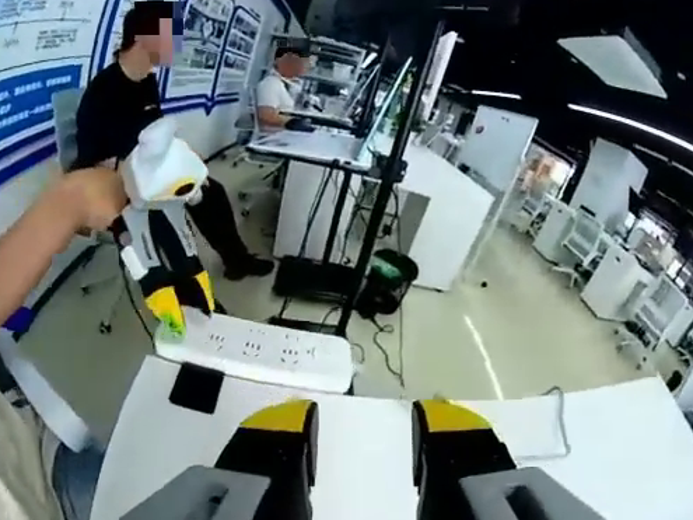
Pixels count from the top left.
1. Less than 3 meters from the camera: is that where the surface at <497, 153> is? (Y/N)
Y
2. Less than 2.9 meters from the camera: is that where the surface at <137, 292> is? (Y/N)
Y
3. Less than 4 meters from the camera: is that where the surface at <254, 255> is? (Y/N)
Y
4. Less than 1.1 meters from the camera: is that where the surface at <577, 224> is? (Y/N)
N
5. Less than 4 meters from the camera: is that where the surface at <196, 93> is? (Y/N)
Y
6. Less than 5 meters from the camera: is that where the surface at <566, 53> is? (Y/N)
Y
